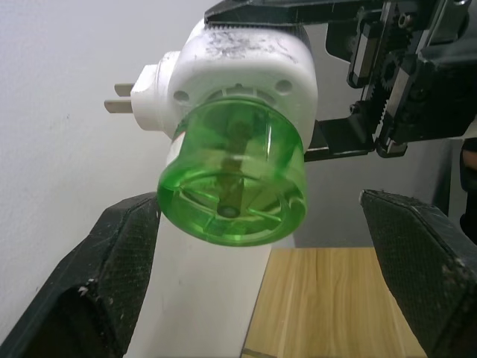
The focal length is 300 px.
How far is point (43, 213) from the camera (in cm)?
19.2
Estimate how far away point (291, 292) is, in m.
0.501
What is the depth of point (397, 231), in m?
0.080
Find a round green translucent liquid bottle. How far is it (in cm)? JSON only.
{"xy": [231, 189], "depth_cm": 8.2}
